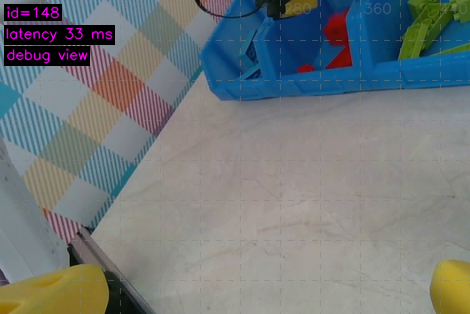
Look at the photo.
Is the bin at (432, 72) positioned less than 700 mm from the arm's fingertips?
Yes

